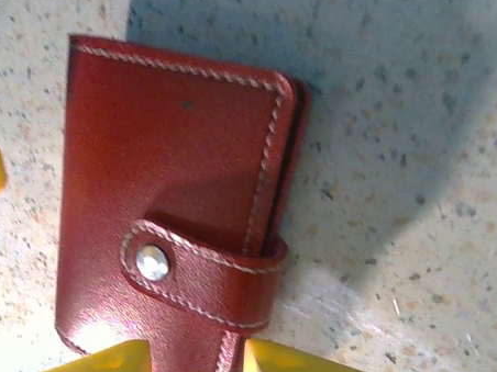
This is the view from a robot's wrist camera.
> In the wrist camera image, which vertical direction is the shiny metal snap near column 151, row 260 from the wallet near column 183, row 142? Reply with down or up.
down
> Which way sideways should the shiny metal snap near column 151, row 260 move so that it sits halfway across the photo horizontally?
right
